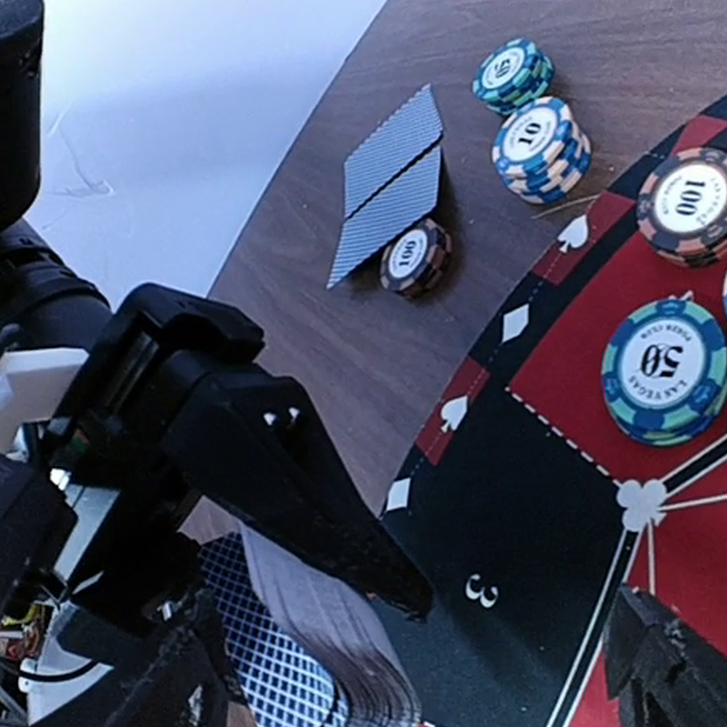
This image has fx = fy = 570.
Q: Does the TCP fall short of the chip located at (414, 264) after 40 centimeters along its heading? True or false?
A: False
